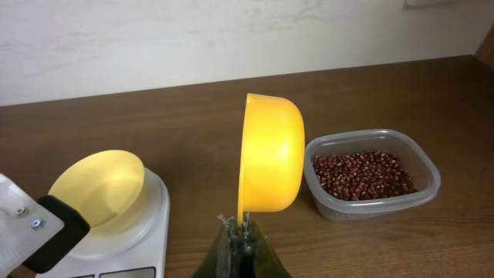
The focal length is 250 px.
[request] In this image, which is closer: the white scale at [124, 255] or the yellow bowl at [100, 188]?
Options: the white scale | the yellow bowl
[reply] the white scale
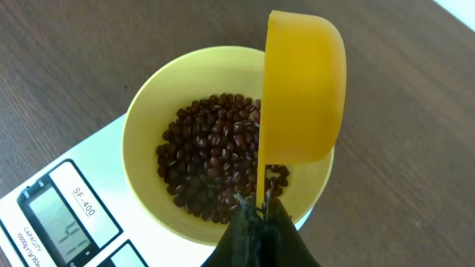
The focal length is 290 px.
[request] In this image, which is closer: the white scale at [72, 221] or the small yellow scoop at [305, 57]?
Options: the white scale | the small yellow scoop
[reply] the small yellow scoop
